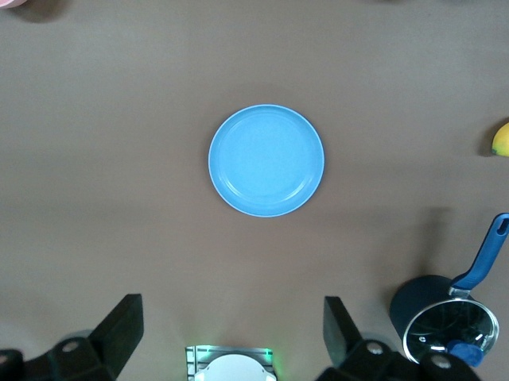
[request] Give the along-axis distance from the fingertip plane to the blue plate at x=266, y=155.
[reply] about 15.3 inches
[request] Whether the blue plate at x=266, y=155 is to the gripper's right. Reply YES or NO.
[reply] YES
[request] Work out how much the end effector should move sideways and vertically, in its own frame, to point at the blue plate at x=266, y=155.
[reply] 1.2 inches to the right and 3.1 inches up
